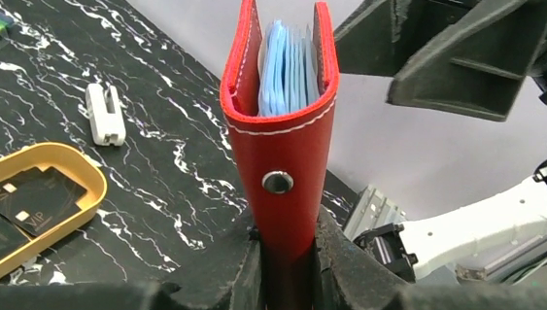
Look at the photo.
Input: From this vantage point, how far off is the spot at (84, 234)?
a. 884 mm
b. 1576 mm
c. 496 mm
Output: c. 496 mm
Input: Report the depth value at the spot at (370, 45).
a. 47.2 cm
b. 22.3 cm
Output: b. 22.3 cm
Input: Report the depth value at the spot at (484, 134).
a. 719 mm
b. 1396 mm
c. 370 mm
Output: a. 719 mm
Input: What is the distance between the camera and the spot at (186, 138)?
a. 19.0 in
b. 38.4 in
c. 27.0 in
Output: c. 27.0 in
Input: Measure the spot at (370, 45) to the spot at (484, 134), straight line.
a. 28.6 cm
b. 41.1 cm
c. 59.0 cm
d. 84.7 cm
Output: c. 59.0 cm
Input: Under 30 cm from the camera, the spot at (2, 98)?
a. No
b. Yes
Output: a. No
